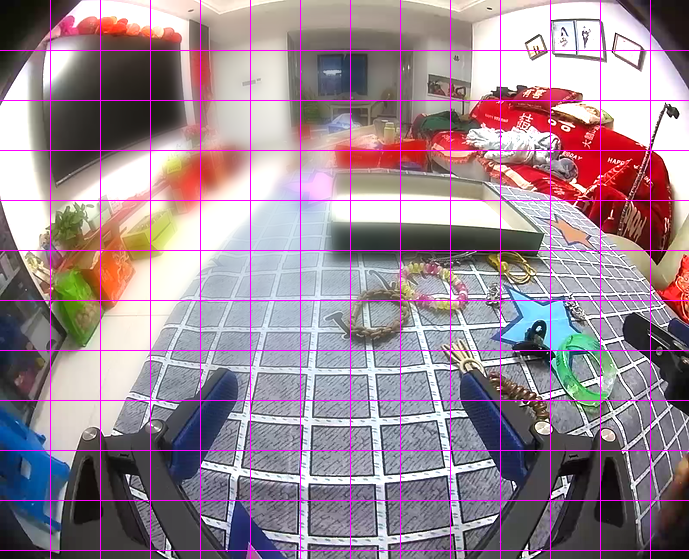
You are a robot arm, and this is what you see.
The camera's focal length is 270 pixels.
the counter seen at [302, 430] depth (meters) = 0.15
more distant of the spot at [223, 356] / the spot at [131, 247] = spot at [131, 247]
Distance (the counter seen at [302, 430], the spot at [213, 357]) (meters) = 0.10
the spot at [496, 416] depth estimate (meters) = 0.07
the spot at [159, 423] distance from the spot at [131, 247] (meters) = 1.88
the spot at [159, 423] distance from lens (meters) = 0.06
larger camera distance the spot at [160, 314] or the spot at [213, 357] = spot at [160, 314]
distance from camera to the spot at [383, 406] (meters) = 0.16
